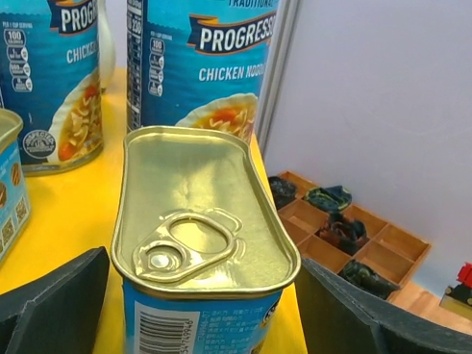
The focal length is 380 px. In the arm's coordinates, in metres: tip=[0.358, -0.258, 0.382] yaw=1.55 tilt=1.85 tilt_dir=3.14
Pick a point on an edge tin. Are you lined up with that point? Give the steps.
Edge tin: at (201, 241)
Spot straight below the gripper: (200, 261)
Gap right in the image ≈ -0.001 m
Gap up in the image ≈ -0.026 m, after correcting for the viewing angle (in raw pixels, the point is above the landing spot)
Image right, in the arm's axes = (cos(yaw), sin(yaw)) = (cos(1.55), sin(1.55)) = (0.021, 1.000)
Image up, in the arm's axes = (-sin(yaw), cos(yaw)) = (-1.000, 0.021)
Move = gap right × image right + gap up × image up = -0.001 × (0.021, 1.000) + (-0.026) × (-1.000, 0.021) = (0.026, -0.002) m
Target = tip + move = (0.358, -0.258) + (0.026, -0.002) = (0.384, -0.260) m
Length of the move = √(0.026² + (-0.002)²) = 0.026 m
Lined up (within 0.02 m)? 0.026 ≥ 0.02, so no
